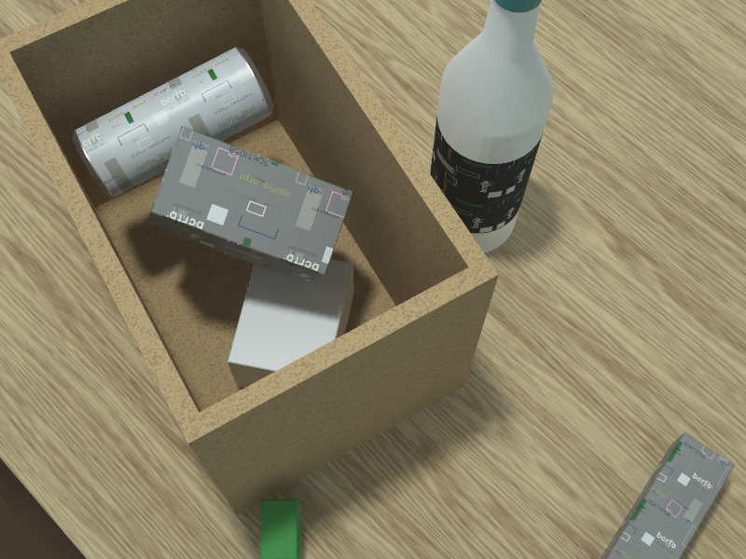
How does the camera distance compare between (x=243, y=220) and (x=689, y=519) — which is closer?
(x=243, y=220)

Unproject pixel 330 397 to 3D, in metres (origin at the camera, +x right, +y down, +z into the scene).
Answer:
(-0.026, 0.072, 0.607)

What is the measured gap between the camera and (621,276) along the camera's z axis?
32.19 inches

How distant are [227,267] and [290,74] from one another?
16.9 centimetres

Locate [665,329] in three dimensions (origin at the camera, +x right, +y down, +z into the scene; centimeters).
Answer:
(23.5, 4.0, 79.9)

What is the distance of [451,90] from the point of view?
2.148 feet

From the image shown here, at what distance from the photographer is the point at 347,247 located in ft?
2.701

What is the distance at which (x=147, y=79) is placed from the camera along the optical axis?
0.732 m

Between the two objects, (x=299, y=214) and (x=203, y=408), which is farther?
(x=203, y=408)

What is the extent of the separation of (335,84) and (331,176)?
14.7 centimetres

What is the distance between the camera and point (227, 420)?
0.542m

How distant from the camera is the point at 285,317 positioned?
733 millimetres

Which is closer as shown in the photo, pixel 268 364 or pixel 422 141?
pixel 268 364

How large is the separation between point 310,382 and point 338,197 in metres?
0.162

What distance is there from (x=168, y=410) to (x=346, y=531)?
0.547 ft

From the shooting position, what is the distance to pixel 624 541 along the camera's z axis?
698mm

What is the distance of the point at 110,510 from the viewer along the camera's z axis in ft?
2.429
